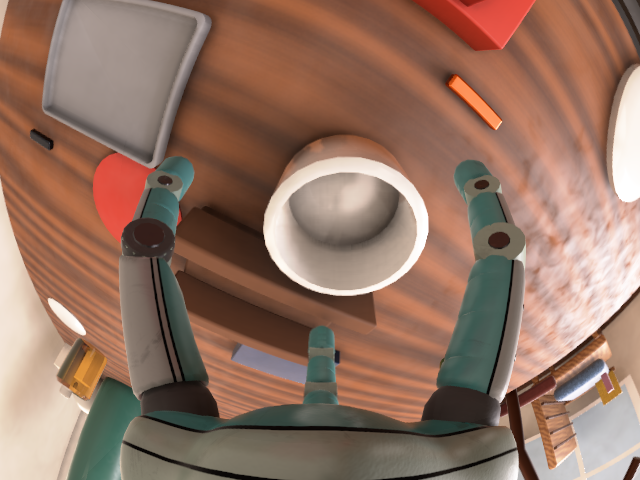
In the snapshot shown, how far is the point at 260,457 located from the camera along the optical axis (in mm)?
21

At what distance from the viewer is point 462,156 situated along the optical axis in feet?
0.536

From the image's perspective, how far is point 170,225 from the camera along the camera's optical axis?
0.258ft

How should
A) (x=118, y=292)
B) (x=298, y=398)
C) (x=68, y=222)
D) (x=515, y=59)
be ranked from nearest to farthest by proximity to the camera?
(x=515, y=59) → (x=68, y=222) → (x=118, y=292) → (x=298, y=398)

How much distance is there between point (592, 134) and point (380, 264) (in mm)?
244

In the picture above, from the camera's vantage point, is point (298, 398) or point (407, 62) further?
point (298, 398)

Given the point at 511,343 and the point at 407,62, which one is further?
the point at 407,62

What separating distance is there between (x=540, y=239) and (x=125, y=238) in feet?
1.035

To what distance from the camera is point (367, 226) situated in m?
0.192

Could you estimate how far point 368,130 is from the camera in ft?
0.524

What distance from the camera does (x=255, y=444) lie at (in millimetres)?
22

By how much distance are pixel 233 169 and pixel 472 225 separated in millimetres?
161

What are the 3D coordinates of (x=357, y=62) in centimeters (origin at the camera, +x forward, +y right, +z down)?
(13.3, 2.3, -11.0)

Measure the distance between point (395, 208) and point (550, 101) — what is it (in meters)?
0.163

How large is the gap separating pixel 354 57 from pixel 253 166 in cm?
10.3

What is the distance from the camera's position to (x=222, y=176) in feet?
0.602

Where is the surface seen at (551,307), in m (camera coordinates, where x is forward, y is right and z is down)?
(0.263, 0.339, 0.099)

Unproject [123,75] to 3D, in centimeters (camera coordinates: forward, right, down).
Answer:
(12.8, -14.9, -12.4)

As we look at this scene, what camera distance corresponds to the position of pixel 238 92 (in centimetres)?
14.7

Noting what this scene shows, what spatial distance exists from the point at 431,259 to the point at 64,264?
19.95 inches

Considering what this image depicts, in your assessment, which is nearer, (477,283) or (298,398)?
(477,283)

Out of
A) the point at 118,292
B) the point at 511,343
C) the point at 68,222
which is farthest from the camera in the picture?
the point at 118,292

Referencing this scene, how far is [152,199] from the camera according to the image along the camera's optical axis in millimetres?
79
